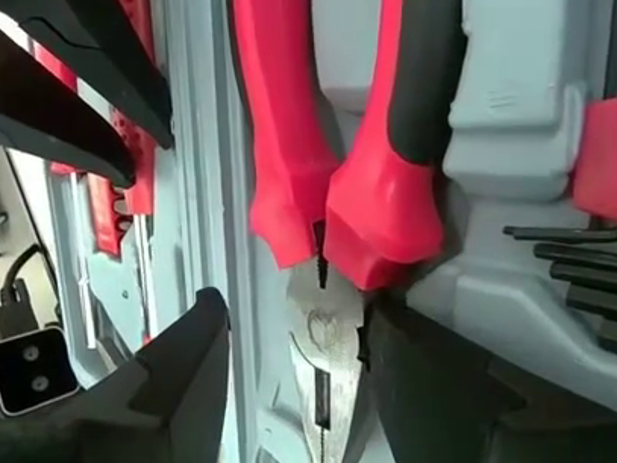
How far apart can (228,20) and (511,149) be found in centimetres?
7.0

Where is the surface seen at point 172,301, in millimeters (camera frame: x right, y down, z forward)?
(-43, 22, 151)

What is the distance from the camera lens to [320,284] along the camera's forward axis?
109mm

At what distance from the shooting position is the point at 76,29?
112 mm

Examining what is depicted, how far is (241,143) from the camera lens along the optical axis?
0.121m

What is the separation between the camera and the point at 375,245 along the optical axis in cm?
9.1

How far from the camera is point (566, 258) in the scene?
8.0 centimetres

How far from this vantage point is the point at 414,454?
0.277ft

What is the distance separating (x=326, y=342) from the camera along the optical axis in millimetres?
111

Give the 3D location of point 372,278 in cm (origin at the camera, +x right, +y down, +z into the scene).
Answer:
(1.2, 0.9, 9.6)

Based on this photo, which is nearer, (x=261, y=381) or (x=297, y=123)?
(x=297, y=123)

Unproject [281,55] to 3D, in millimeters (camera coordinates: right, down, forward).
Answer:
(-6, -35, 100)

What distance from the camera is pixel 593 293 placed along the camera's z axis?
7.9 cm

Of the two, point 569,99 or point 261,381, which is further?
point 261,381

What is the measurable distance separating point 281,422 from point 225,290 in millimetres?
39

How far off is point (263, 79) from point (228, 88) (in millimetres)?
20

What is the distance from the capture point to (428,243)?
0.294ft

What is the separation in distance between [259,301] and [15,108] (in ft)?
0.260

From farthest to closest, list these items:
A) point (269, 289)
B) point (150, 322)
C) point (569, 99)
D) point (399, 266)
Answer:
point (150, 322) → point (269, 289) → point (399, 266) → point (569, 99)

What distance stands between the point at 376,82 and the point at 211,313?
5.1 centimetres

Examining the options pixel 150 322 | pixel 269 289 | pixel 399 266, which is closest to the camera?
pixel 399 266

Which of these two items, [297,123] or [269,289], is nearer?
[297,123]

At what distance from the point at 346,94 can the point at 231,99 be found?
3.2 centimetres
